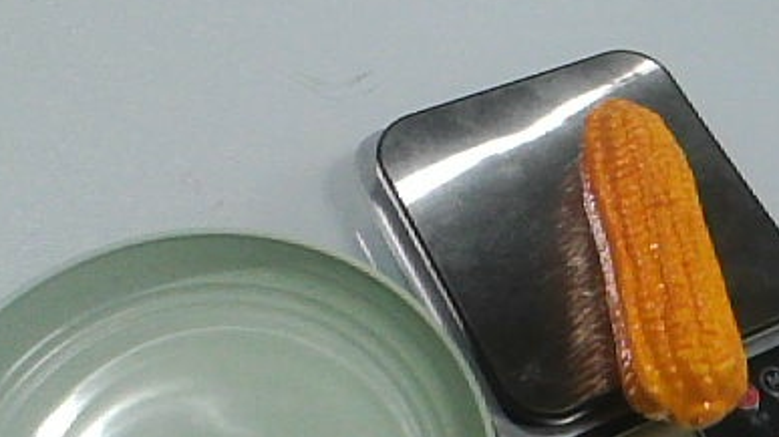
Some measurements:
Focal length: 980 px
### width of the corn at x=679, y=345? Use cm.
Approximately 3.8 cm.

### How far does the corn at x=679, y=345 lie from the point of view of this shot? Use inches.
Approximately 12.6 in.

